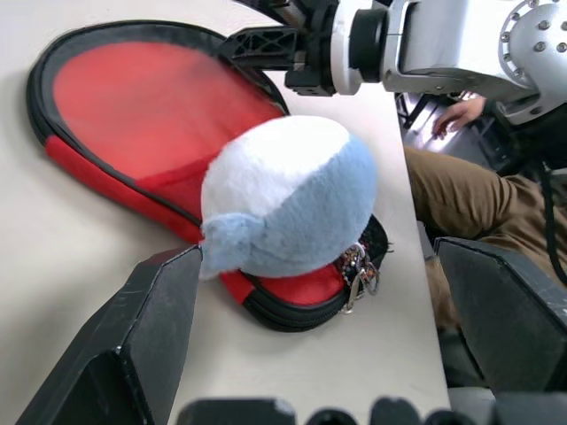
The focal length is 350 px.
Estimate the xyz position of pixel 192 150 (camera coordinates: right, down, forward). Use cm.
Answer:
(-5.9, -4.0, 22.2)

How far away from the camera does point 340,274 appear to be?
20.2cm

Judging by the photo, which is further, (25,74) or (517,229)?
(517,229)

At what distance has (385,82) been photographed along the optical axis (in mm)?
224

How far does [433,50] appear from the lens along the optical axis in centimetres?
19.4

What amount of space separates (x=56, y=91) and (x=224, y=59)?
135 mm

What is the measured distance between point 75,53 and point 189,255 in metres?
0.221

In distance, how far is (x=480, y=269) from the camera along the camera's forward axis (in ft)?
0.272

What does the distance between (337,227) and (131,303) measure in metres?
0.100

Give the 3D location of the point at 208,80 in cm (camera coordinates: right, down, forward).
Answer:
(-6.0, -10.6, 27.6)

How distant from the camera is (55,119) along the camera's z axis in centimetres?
19.3

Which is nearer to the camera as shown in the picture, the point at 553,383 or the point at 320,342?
the point at 553,383

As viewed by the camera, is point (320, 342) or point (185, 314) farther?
point (320, 342)

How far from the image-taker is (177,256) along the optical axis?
0.281 feet

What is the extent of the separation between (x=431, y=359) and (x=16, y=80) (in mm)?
309

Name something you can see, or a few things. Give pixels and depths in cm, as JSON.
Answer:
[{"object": "small metal clip", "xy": [359, 270], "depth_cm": 20.7}]

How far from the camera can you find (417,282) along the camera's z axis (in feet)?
0.797

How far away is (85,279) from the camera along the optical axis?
0.158 meters
